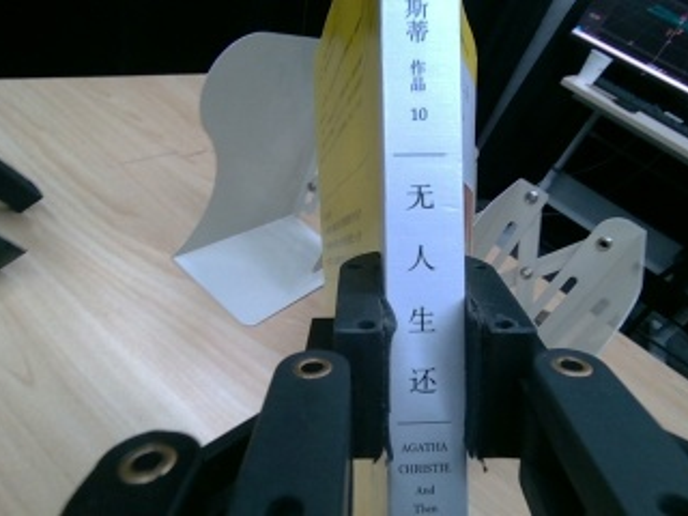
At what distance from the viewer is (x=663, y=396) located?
465mm

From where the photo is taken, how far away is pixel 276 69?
320 millimetres

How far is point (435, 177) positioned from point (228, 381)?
255 mm

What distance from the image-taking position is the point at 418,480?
0.271 ft

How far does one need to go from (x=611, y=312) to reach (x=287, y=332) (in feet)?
0.767

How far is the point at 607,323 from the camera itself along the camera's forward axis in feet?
1.056

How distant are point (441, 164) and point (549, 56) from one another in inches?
80.53

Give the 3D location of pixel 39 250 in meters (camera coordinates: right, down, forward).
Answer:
(-0.205, -0.005, 0.328)

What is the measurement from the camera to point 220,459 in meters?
0.063

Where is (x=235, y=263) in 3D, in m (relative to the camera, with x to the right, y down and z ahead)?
(-0.087, 0.004, 0.385)

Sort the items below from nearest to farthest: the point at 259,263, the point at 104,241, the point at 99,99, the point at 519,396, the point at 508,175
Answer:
the point at 519,396, the point at 104,241, the point at 259,263, the point at 99,99, the point at 508,175

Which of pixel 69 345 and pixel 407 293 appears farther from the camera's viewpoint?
pixel 69 345

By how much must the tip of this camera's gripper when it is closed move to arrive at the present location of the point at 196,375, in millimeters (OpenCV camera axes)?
(-107, 66, 185)

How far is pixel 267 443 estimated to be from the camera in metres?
0.055

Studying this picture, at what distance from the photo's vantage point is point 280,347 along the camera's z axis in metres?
0.338

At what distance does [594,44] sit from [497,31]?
432 mm

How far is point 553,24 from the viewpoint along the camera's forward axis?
184.9 cm

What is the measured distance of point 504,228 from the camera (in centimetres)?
34.9

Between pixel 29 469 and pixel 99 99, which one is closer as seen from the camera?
pixel 29 469

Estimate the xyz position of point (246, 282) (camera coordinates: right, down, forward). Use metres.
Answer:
(-0.076, 0.019, 0.373)

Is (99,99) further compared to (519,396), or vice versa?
(99,99)

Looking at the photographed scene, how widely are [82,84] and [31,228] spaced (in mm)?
245

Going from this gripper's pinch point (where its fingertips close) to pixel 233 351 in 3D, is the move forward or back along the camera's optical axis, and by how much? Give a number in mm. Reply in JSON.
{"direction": "forward", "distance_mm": 209}

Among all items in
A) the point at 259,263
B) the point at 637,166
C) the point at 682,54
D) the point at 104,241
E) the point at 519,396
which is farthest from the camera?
the point at 637,166

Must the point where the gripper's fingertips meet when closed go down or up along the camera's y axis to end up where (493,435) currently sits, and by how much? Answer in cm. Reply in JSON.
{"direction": "down", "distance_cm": 2.3}

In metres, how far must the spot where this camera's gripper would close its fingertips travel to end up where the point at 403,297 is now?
0.029

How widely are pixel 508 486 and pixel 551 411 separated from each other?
11.82 inches
